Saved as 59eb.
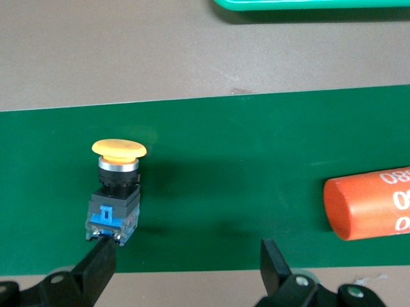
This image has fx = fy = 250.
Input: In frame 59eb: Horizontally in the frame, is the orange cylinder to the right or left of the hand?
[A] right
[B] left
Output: A
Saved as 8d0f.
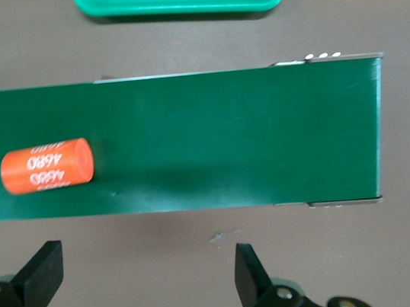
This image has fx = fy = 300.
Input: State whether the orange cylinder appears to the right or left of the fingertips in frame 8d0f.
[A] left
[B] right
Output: A
